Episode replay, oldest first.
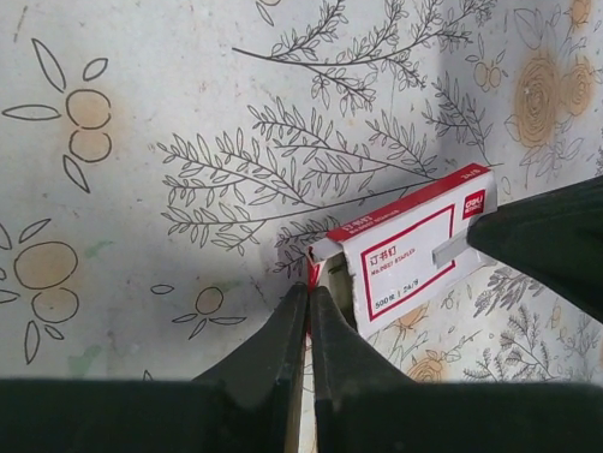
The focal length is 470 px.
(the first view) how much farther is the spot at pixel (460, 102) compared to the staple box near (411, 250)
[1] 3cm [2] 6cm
1
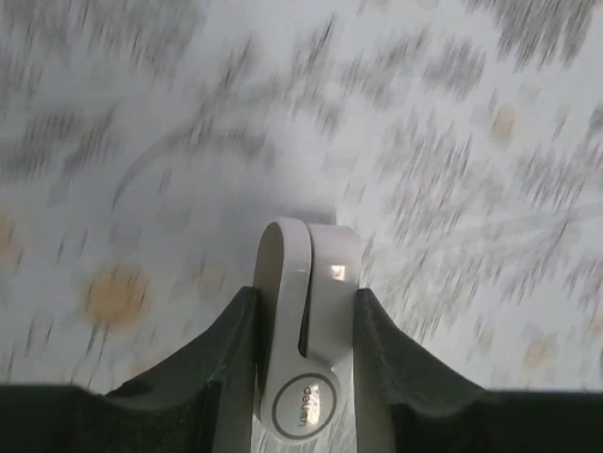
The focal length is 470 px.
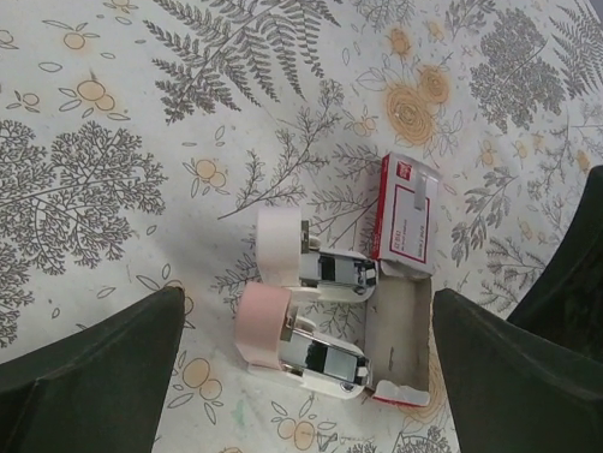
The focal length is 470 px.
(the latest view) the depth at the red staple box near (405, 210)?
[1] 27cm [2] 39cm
1
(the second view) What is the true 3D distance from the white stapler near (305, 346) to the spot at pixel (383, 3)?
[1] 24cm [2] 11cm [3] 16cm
2
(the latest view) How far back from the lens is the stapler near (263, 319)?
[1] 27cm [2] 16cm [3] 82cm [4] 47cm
2
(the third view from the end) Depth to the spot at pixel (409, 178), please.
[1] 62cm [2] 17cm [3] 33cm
2
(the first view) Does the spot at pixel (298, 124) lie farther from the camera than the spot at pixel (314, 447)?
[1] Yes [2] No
2
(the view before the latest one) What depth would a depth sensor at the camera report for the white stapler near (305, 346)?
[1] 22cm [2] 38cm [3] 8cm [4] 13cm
4
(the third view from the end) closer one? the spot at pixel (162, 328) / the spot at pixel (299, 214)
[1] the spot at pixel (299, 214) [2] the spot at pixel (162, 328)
2
